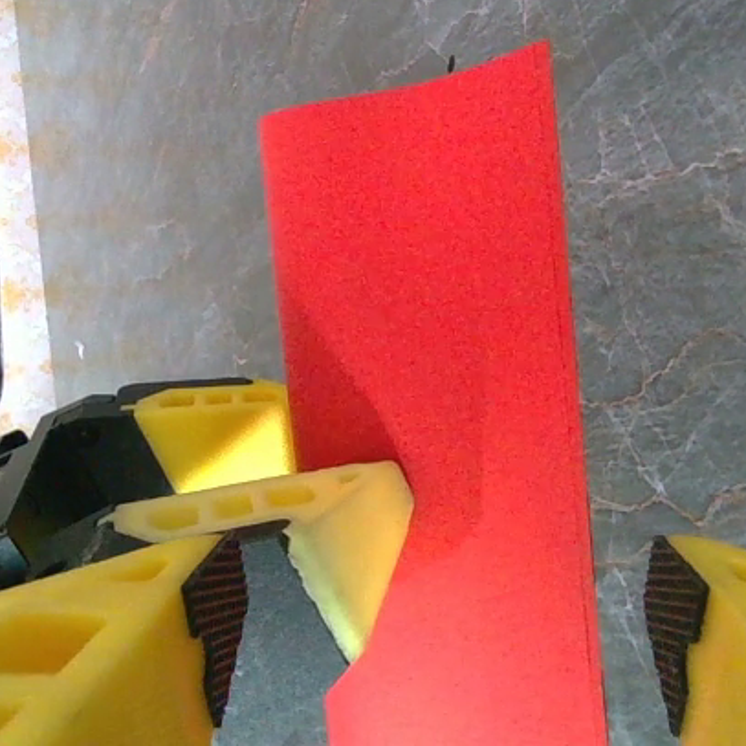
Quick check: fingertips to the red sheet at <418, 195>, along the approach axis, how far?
3.7 inches along the approach axis.
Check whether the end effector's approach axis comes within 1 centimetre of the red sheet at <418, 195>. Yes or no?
No.
